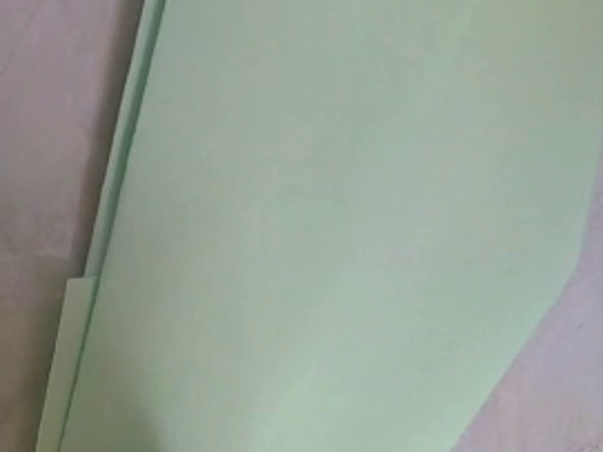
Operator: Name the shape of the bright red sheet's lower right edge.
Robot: The sheet is pale green, not red; that edge is angled.
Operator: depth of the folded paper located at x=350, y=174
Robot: 10.5 cm.
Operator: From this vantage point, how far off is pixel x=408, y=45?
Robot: 10.7 cm.
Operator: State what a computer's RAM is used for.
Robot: Temporarily holding data and programs in use.
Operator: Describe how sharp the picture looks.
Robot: Rather soft and slightly blurry.
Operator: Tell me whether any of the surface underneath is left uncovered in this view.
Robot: Yes, at the sides.
